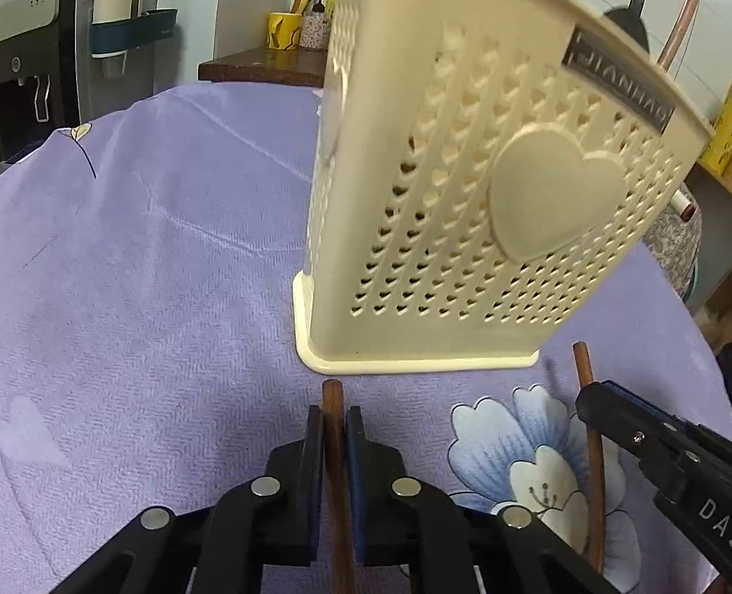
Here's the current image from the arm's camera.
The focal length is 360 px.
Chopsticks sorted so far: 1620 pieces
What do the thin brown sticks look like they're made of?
They look like they're made of wood.

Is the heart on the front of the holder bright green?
No, it's cream.

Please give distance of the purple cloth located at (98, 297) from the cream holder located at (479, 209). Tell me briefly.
Straight-line distance, the purple cloth located at (98, 297) to the cream holder located at (479, 209): 0.17 meters.

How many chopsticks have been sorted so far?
So far, 1620 chopsticks have been sorted.

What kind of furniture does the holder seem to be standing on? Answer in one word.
Table

